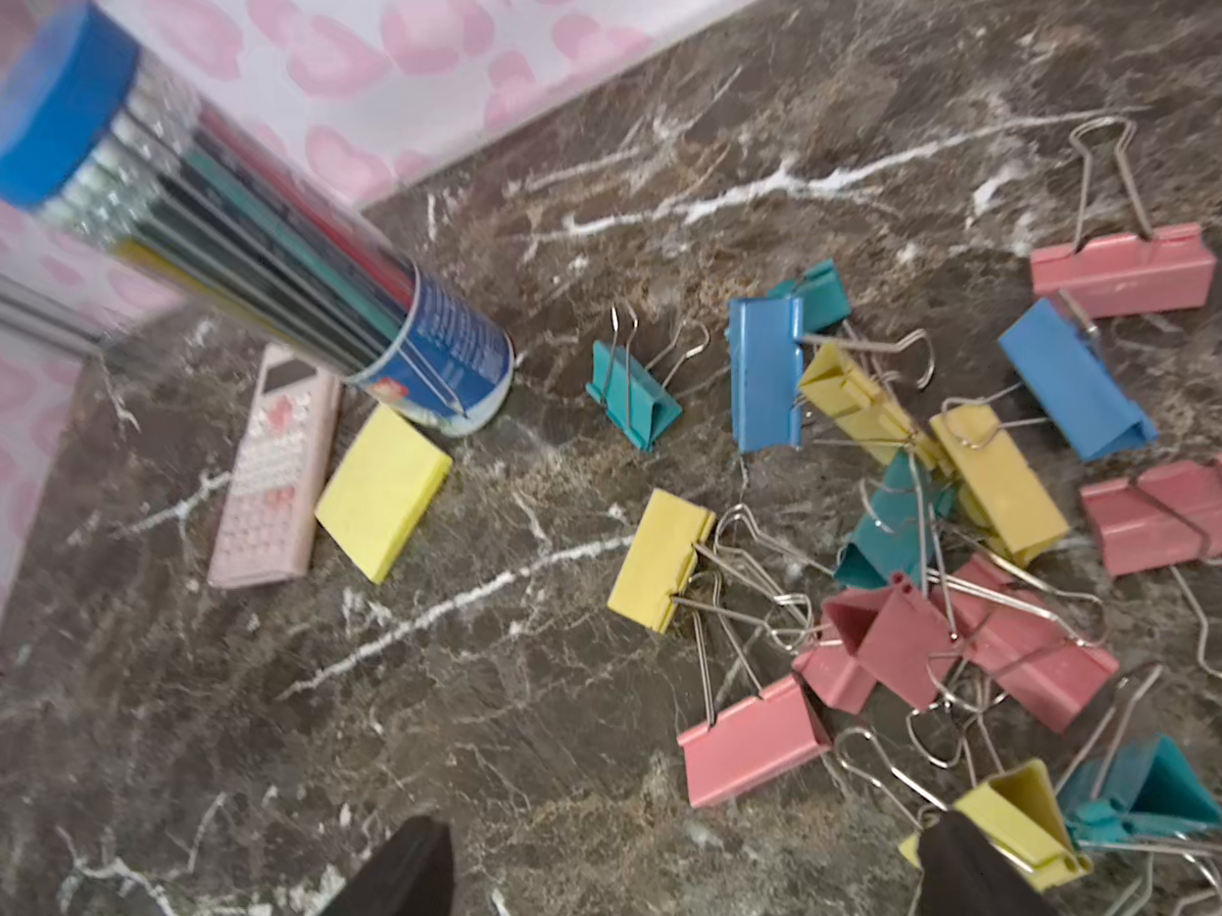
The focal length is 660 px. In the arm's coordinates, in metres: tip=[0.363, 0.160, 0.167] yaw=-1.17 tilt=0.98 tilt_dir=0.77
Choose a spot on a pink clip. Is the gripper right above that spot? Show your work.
Pink clip: at (1187, 511)
Spot straight below the gripper: (896, 825)
Gap right in the image ≈ 0.098 m
Gap up in the image ≈ 0.079 m
Image right, in the arm's axes = (cos(yaw), sin(yaw)) = (cos(-1.17), sin(-1.17)) = (0.390, -0.921)
Image up, in the arm's axes = (-sin(yaw), cos(yaw)) = (0.921, 0.390)
Move = gap right * image right + gap up * image up = 0.098 * (0.390, -0.921) + 0.079 * (0.921, 0.390) = (0.111, -0.059) m
Goal = tip + move = (0.363, 0.160) + (0.111, -0.059) = (0.474, 0.101) m
Distance to move = sqrt(0.111^2 + (-0.059)^2) = 0.126 m
Lined up (within 0.02 m)? 0.126 >= 0.02, so no
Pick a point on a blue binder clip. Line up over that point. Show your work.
Blue binder clip: at (1056, 361)
Spot straight below the gripper: (896, 825)
Gap right in the image ≈ 0.074 m
Gap up in the image ≈ 0.131 m
Image right, in the arm's axes = (cos(yaw), sin(yaw)) = (cos(-1.17), sin(-1.17)) = (0.390, -0.921)
Image up, in the arm's axes = (-sin(yaw), cos(yaw)) = (0.921, 0.390)
Move = gap right * image right + gap up * image up = 0.074 * (0.390, -0.921) + 0.131 * (0.921, 0.390) = (0.150, -0.017) m
Goal = tip + move = (0.363, 0.160) + (0.150, -0.017) = (0.513, 0.143) m
Distance to move = sqrt(0.150^2 + (-0.017)^2) = 0.151 m
Lined up to begin with (within 0.02 m)? 0.151 >= 0.02, so no
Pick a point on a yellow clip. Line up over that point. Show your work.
Yellow clip: at (658, 564)
Spot straight below the gripper: (896, 825)
Gap right in the image ≈ -0.079 m
Gap up in the image ≈ 0.089 m
Image right, in the arm's axes = (cos(yaw), sin(yaw)) = (cos(-1.17), sin(-1.17)) = (0.390, -0.921)
Image up, in the arm's axes = (-sin(yaw), cos(yaw)) = (0.921, 0.390)
Move = gap right * image right + gap up * image up = -0.079 * (0.390, -0.921) + 0.089 * (0.921, 0.390) = (0.051, 0.107) m
Goal = tip + move = (0.363, 0.160) + (0.051, 0.107) = (0.414, 0.267) m
Distance to move = sqrt(0.051^2 + 0.107^2) = 0.119 m
Lined up to begin with (within 0.02 m)? 0.119 >= 0.02, so no
